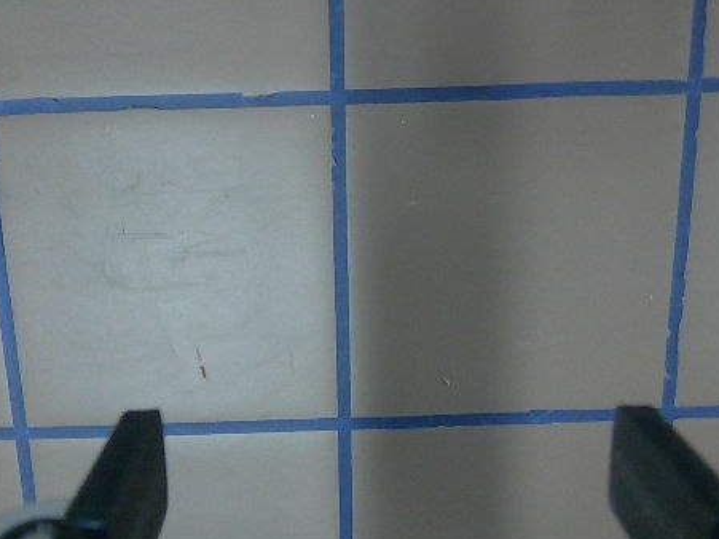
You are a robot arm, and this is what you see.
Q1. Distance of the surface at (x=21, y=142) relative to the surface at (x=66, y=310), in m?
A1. 0.120 m.

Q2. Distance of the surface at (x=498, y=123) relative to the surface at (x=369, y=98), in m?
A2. 0.088 m.

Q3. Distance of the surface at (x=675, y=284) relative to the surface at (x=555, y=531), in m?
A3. 0.210 m.

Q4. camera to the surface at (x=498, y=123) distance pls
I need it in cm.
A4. 50.0 cm.

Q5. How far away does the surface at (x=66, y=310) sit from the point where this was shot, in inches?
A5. 20.6 in.

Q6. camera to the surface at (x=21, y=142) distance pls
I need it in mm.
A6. 490 mm.

